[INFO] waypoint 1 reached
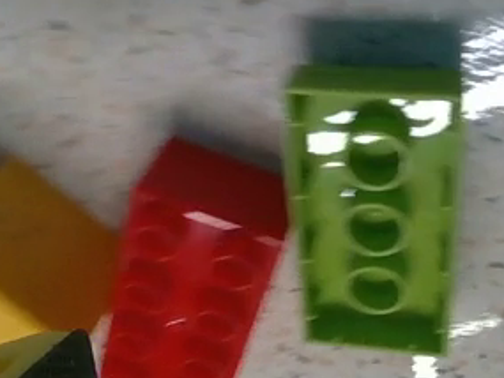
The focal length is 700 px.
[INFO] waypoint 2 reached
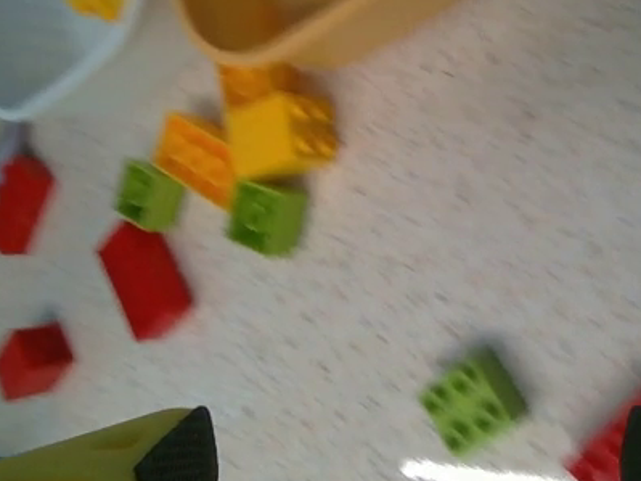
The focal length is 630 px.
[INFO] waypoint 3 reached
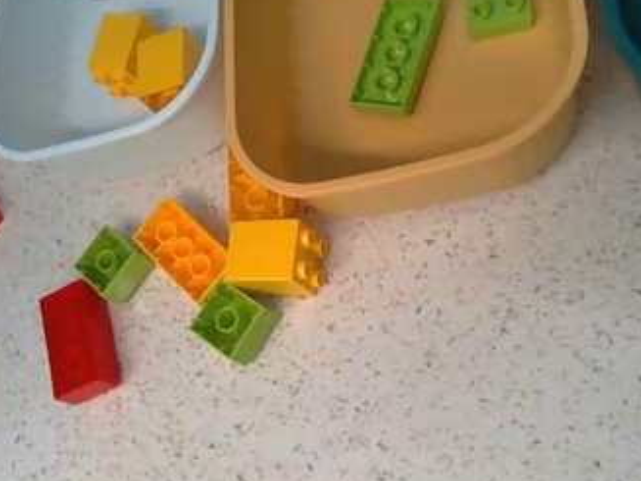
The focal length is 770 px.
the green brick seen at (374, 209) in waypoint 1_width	0.031 m
